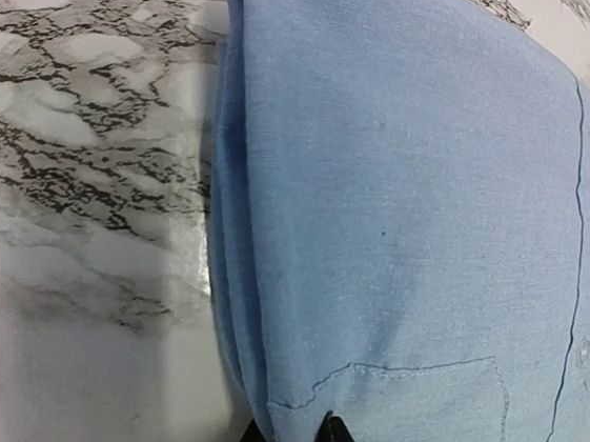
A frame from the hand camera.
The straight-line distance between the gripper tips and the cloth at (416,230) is 3 in.
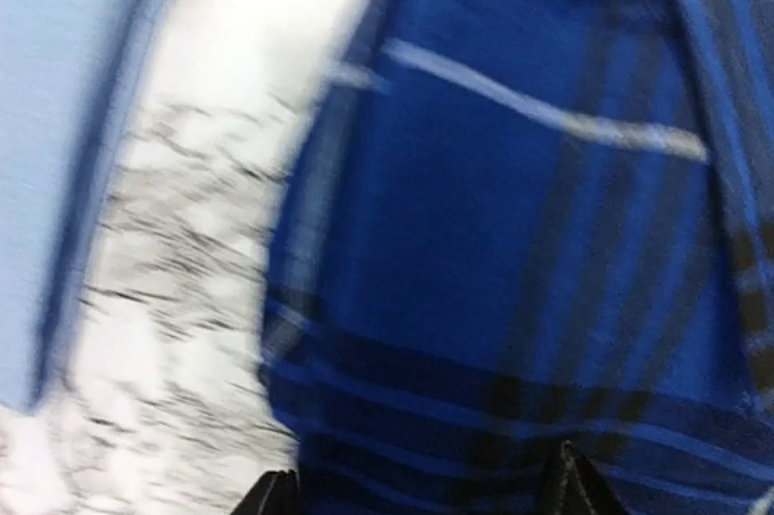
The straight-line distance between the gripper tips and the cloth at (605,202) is 3 in.
